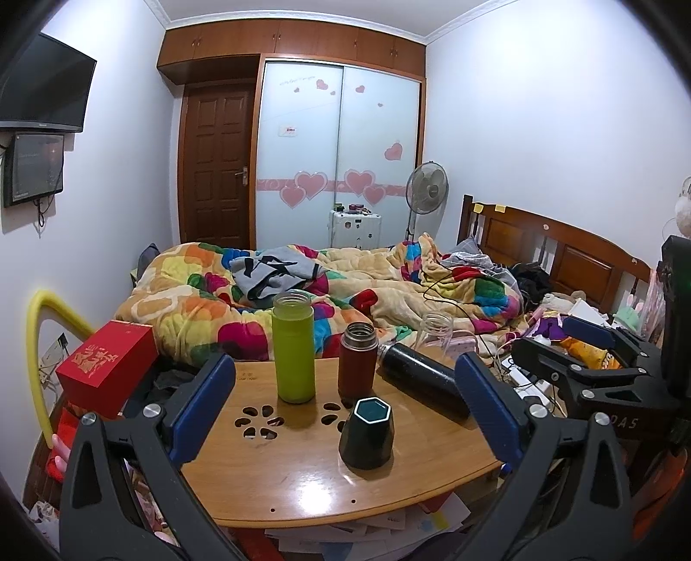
**Can you tell me whether the brown flask or the wooden table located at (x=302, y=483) is closer to the camera?
a) the wooden table
b) the brown flask**
a

**I need the width of the lime green bottle.
a) 0.030 meters
b) 0.118 meters
c) 0.235 meters
d) 0.059 meters**
d

**Which is more close to camera, the dark green faceted cup or the lime green bottle?
a) the dark green faceted cup
b) the lime green bottle**
a

